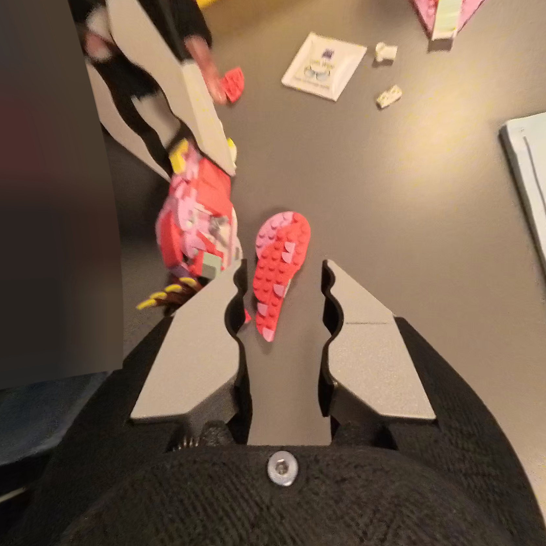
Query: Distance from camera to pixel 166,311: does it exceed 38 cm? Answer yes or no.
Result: No.
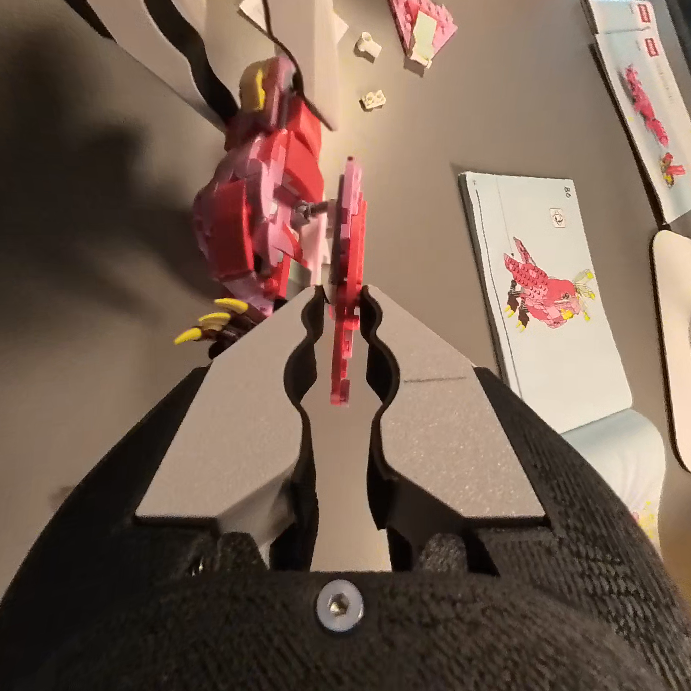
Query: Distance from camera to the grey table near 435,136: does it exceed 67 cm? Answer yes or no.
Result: No.
